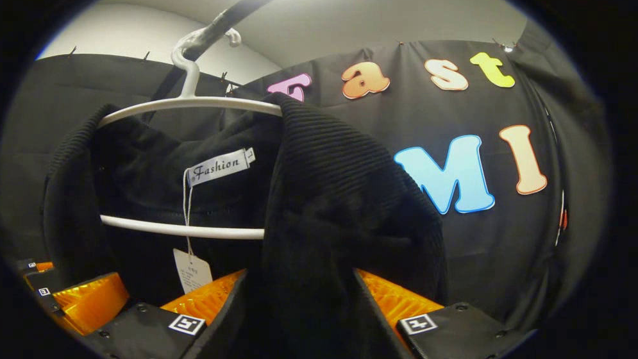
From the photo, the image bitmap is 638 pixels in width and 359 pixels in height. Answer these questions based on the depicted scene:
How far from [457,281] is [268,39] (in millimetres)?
2680

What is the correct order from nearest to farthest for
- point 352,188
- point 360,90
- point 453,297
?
1. point 352,188
2. point 453,297
3. point 360,90

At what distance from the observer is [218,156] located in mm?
137

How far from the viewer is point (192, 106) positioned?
118mm

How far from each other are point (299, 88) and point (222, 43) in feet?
4.743

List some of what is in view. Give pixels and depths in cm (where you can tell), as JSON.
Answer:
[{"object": "paper tag", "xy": [191, 270], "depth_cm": 11.7}, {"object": "garment", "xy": [338, 206], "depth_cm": 11.8}, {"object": "hanger", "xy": [191, 103]}]

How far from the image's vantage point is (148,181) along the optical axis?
12.2cm

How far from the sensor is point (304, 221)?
0.115 m

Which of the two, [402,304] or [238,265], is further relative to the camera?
[238,265]

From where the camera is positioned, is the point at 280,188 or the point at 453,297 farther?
the point at 453,297

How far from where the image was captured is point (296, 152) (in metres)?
0.117

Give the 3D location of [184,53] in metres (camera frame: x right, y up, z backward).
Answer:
(-0.116, 0.130, -0.119)

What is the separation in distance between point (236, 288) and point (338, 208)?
3.27 inches

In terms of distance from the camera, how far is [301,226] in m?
0.114

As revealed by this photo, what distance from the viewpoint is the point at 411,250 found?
13.4cm

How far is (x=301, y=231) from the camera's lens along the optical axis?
4.46 inches

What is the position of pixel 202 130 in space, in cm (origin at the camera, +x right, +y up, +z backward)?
(-68.3, 33.7, -104.1)

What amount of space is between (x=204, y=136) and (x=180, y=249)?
114.1 centimetres
